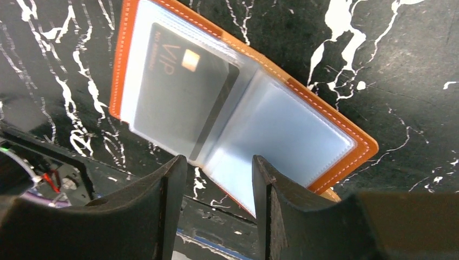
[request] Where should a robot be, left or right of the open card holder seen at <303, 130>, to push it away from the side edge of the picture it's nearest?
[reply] right
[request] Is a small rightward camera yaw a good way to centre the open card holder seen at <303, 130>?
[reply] yes
